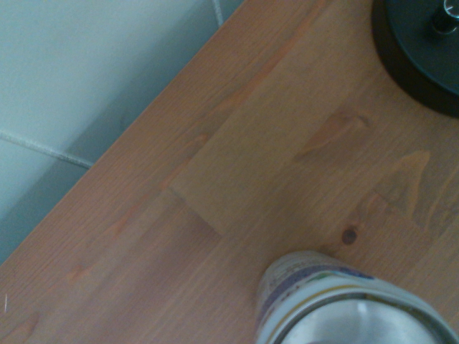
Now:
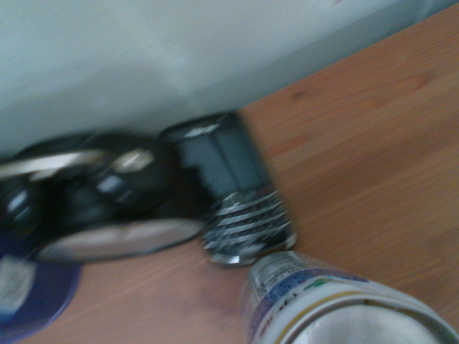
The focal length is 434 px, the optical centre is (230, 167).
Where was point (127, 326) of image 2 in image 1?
out of view
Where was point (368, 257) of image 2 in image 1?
out of view
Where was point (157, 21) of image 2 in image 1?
out of view
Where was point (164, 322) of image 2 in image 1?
out of view
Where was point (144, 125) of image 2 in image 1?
out of view
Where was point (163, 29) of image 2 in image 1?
out of view
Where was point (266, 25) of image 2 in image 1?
out of view
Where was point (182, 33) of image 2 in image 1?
out of view
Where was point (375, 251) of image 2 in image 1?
out of view
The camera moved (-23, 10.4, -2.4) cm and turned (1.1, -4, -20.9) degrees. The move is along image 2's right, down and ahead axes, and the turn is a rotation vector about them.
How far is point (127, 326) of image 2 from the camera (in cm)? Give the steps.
In image 1: out of view, so can't triangulate
Depth ≈ 32.4 cm
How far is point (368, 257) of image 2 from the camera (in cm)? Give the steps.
In image 1: out of view, so can't triangulate
Depth ≈ 30.9 cm
